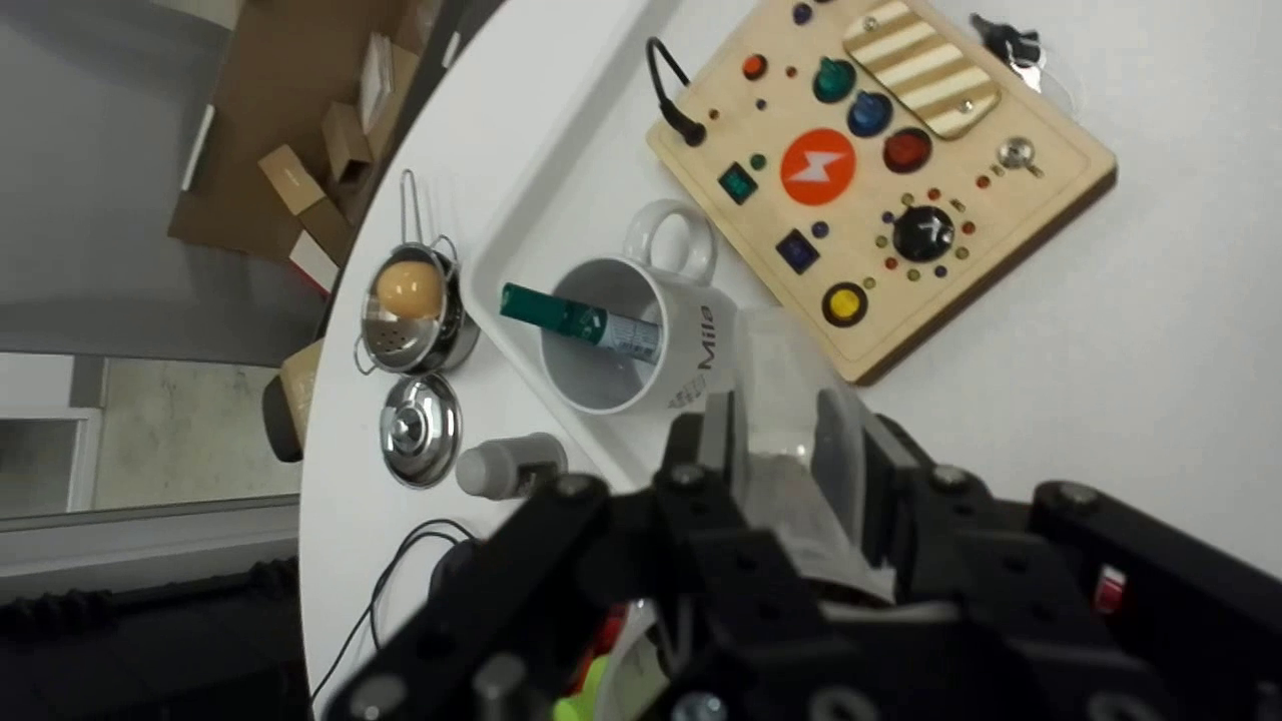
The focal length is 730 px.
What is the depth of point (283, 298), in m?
1.001
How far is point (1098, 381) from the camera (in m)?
0.351
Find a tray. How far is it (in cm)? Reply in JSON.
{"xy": [594, 176], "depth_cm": 51.9}
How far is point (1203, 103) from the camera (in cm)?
33.4
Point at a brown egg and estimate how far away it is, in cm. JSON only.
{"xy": [407, 288], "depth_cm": 56.3}
